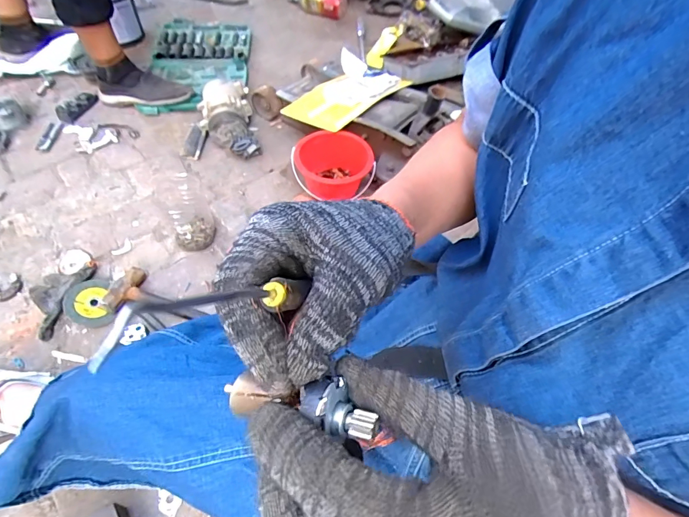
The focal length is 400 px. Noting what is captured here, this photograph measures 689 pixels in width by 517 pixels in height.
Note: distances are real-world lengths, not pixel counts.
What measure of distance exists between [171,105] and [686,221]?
1.197m

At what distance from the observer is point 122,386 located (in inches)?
14.04

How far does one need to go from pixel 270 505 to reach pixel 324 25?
170.6 cm

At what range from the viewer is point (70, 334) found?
0.768 m

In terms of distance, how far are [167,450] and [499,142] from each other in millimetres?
359

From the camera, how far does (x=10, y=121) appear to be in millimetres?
1004

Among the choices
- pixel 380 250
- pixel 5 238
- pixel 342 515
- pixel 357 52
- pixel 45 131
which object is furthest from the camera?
pixel 357 52

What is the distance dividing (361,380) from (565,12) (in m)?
0.226

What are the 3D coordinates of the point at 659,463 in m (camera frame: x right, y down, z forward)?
(0.135, 0.088, 0.172)

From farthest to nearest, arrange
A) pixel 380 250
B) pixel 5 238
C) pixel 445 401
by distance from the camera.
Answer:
pixel 5 238, pixel 380 250, pixel 445 401

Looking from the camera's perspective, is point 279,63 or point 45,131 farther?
point 279,63

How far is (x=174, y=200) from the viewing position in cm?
96.5

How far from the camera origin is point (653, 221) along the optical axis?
17.7 centimetres

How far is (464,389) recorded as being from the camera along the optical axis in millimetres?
261

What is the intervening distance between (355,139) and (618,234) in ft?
2.763

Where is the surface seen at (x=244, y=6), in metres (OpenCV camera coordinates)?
(-0.375, -0.948, 1.507)

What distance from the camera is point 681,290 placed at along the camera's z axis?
174 millimetres

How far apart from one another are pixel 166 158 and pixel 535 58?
99.9 cm

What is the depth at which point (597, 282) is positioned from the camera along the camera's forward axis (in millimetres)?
192

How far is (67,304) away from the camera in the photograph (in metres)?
0.760

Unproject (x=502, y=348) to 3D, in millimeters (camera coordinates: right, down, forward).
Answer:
(92, 52, 233)

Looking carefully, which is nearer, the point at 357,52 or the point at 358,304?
the point at 358,304

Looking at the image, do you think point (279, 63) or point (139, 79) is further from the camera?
point (279, 63)
